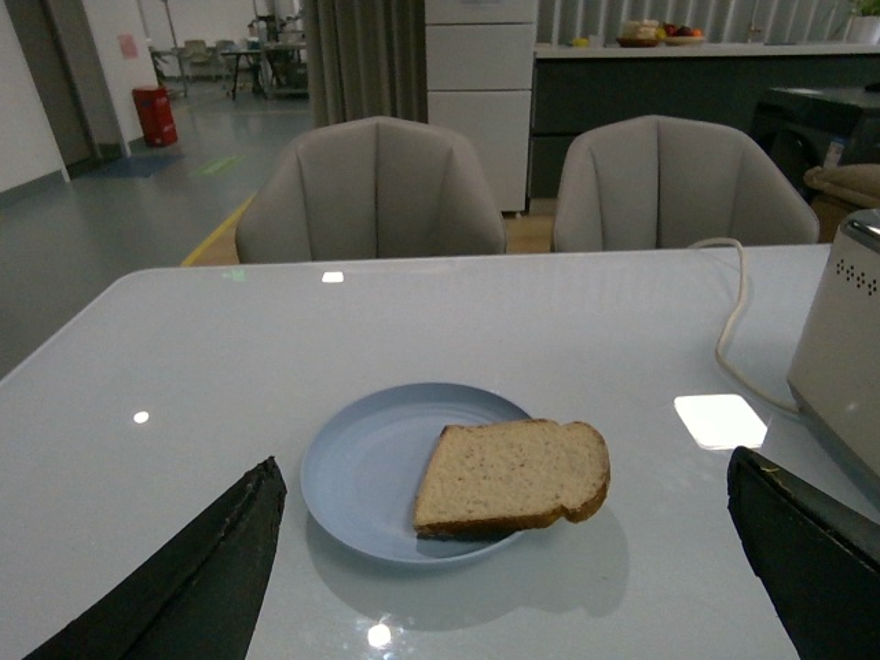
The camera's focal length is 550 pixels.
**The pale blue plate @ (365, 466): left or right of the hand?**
left

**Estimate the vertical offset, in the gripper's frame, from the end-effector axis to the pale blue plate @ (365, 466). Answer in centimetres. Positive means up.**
-24.9

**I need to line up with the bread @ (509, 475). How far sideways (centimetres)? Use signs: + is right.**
+4.1

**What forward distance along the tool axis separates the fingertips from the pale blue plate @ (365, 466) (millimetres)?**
261

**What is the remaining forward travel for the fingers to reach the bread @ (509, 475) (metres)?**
0.218

